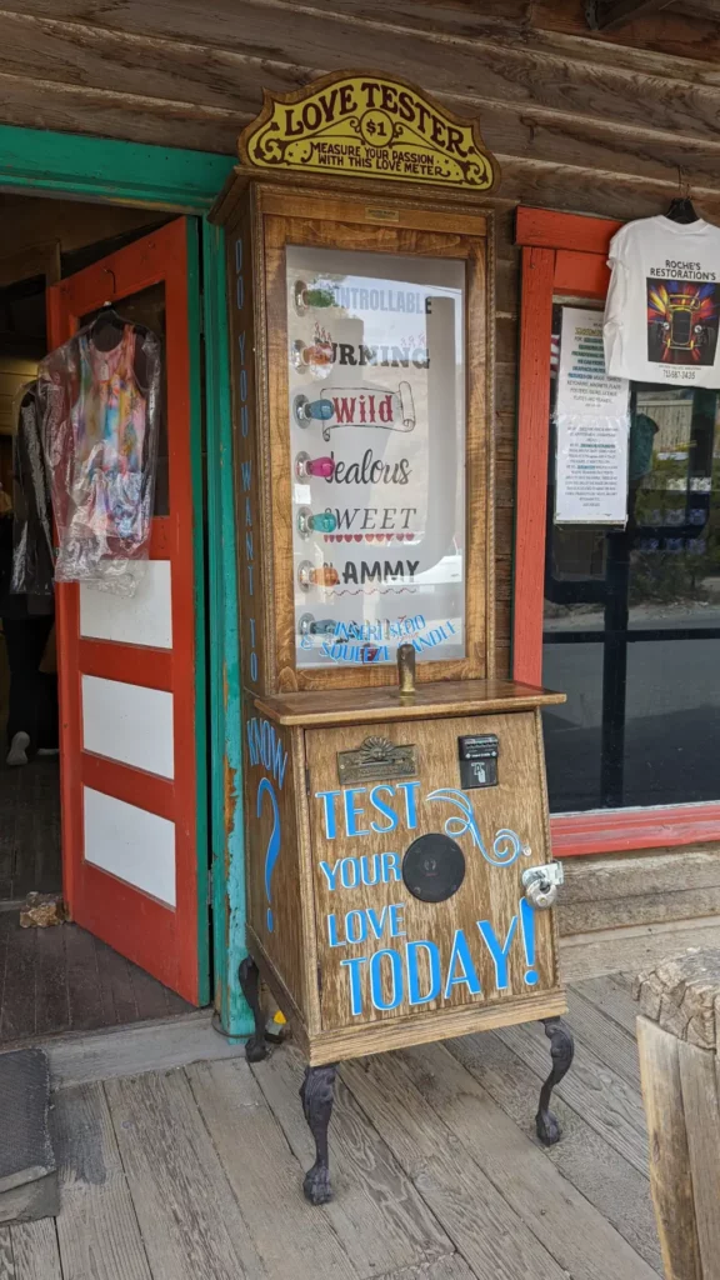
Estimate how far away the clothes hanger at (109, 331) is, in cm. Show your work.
Endpoints: (107, 304), (107, 352)
True size ≈ 14.5 cm
Size in the image = 352 - 304 = 48 px
Focal length ≈ 920 px
Distance = focal length * true size / size in the image = 920 * 14.5 / 48 = 277.9 cm
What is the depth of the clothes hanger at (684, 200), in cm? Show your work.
Endpoints: (678, 168), (695, 222)
True size ≈ 17.8 cm
Size in the image = sqrt((695 - 678)^2 + (222 - 168)^2) = 57 px
Distance = focal length * true size / size in the image = 920 * 17.8 / 57 = 287.3 cm
